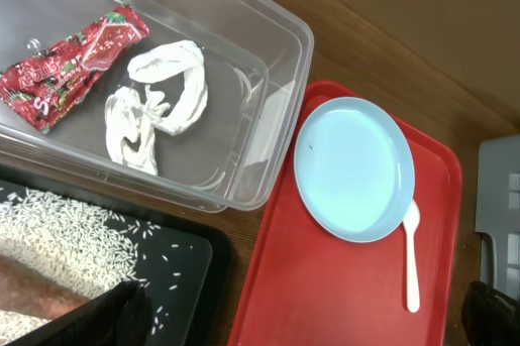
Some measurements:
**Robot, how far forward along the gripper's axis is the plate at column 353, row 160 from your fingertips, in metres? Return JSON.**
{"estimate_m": 0.327}

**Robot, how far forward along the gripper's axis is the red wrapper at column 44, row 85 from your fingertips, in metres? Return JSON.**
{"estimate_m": 0.211}

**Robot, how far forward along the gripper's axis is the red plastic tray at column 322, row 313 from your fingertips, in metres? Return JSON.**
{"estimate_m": 0.204}

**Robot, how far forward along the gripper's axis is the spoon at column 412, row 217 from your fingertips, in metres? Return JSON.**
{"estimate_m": 0.321}

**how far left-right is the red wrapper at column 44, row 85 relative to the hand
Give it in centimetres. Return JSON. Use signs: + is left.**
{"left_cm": 22.1}

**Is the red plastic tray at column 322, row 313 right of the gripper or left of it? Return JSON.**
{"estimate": "right"}

